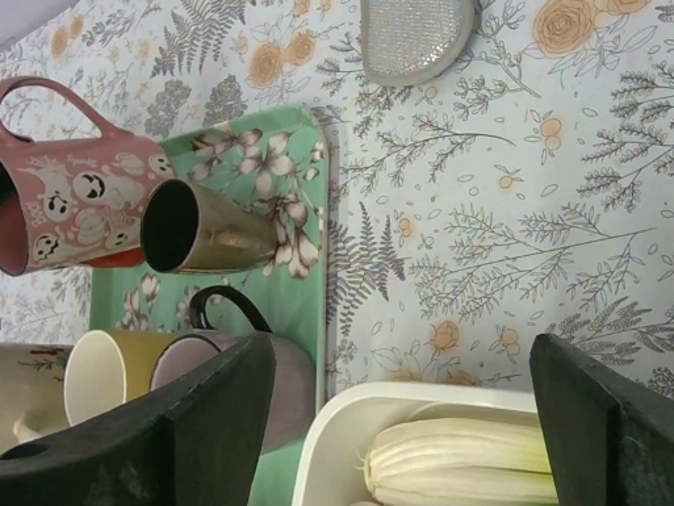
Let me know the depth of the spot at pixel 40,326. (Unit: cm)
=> 70.9 centimeters
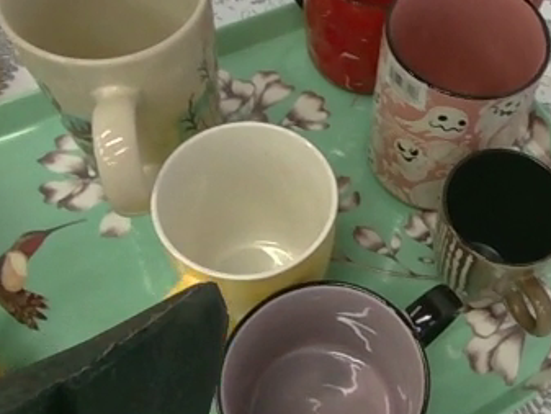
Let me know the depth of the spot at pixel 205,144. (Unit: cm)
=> 34.4 centimeters
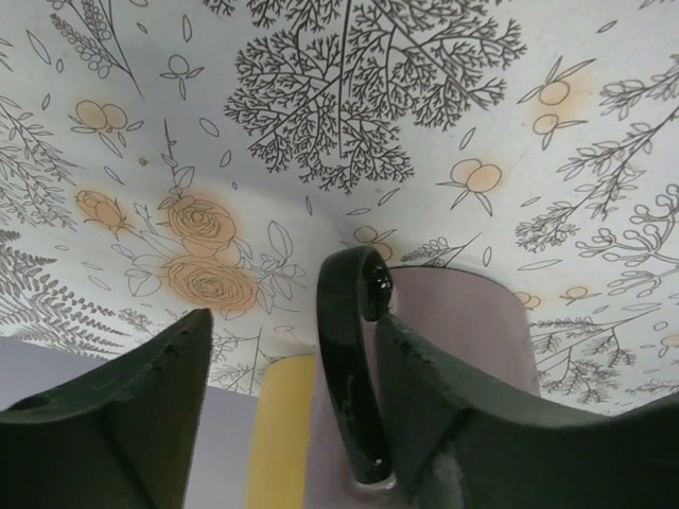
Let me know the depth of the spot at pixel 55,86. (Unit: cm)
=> 12.7 centimeters
